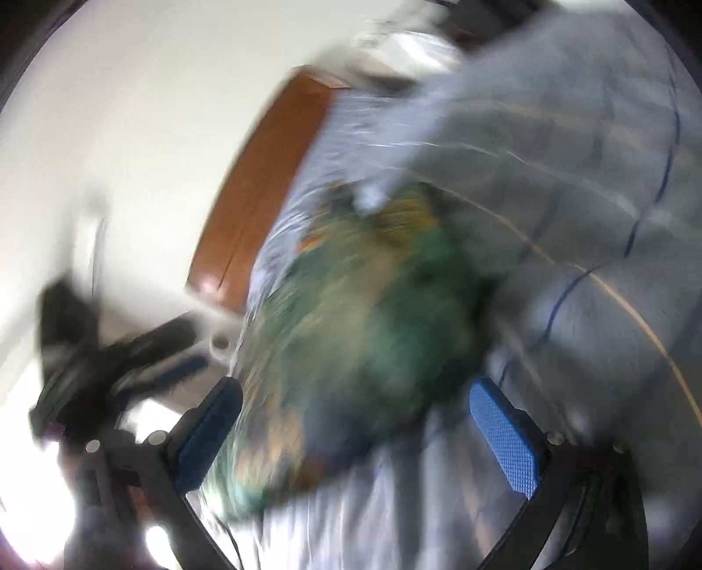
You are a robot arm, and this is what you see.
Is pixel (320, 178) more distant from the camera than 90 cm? Yes
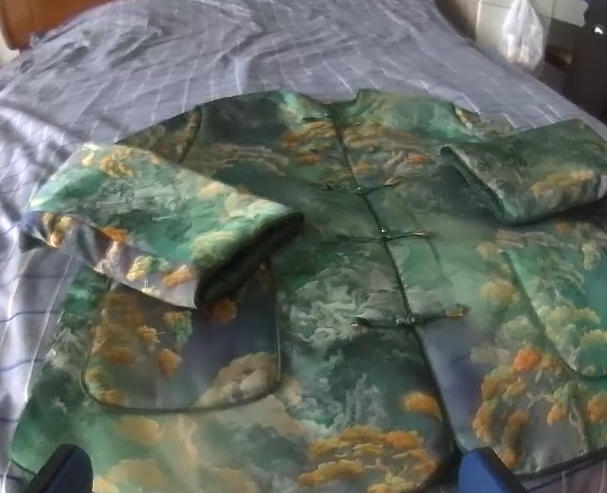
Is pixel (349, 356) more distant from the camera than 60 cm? No
